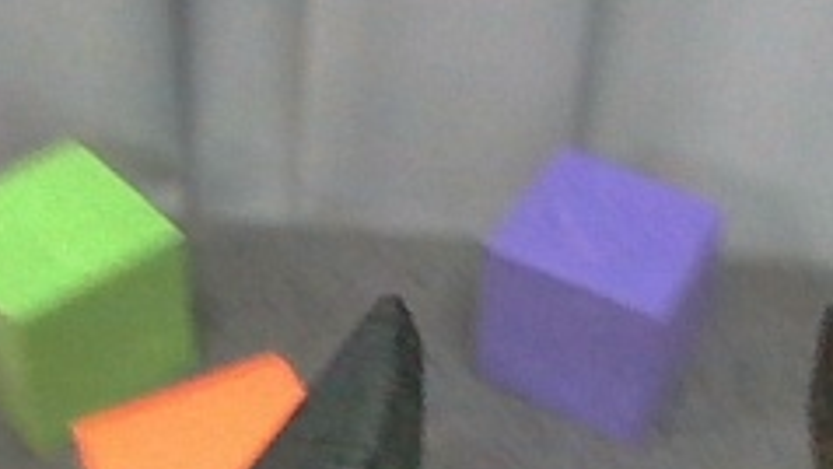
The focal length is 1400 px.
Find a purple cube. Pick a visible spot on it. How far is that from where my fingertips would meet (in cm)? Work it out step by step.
Where the fingertips would meet: at (615, 348), depth ≈ 10.2 cm
Purple cube: at (603, 257), depth ≈ 44.0 cm
Forward = object depth - fingertip depth = 44.0 - 10.2 = 33.8 cm
Right of the fingertips ≈ 3.1 cm
Down from the fingertips ≈ 3.3 cm
Distance = sqrt(forward^2 + right^2 + down^2) = sqrt(33.8^2 + 3.1^2 + 3.3^2) = 34.1 cm
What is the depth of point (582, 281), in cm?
43.1
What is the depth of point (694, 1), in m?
0.48
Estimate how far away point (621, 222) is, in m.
0.46
